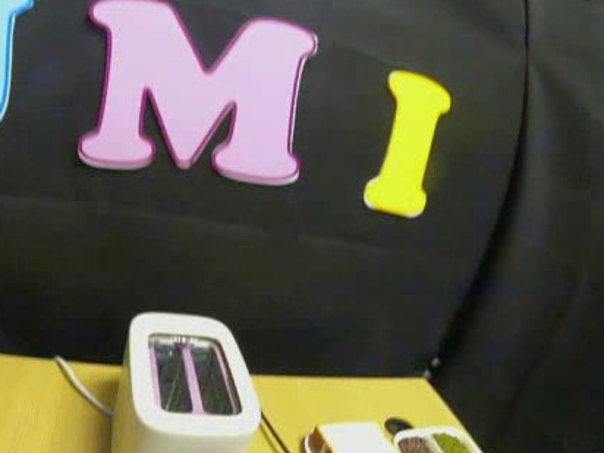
I'd like to know which is nearer the camera: the white toaster near 181,415 or the spot at pixel 463,257. Reply in plain English.
Answer:
The white toaster near 181,415, it seems.
I'd like to know which is nearer the camera: the spot at pixel 430,175 or the spot at pixel 273,112. Reply in plain English.
Answer:
The spot at pixel 273,112, it seems.
How far is the spot at pixel 223,113 from me, looking through this camera? Use centimeters. Reply in plain English.
Answer:
Roughly 71.4 centimetres from the viewpoint.
please estimate depth for the spot at pixel 167,244
Use centimeters. Reply in plain English.
Answer:
Roughly 73.3 centimetres.
Estimate how far the spot at pixel 223,113 lies from the white toaster near 181,415 in the physical scene. Use centimeters. Reply in plain English.
Answer:
Roughly 51.9 centimetres.
